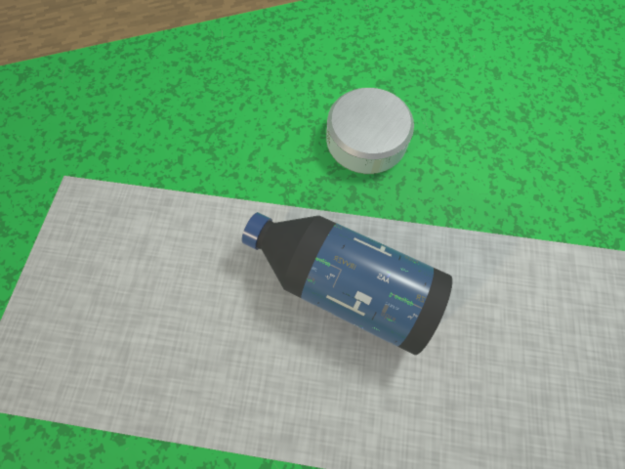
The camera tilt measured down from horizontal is 70°.
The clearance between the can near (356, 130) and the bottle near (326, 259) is 7.4 cm.
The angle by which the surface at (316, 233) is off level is 17°.
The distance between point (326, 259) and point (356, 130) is 14.7 cm.
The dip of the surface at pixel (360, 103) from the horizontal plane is 0°.
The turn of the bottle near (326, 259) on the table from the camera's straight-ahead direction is 63°.
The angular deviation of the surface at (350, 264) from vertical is 87°.
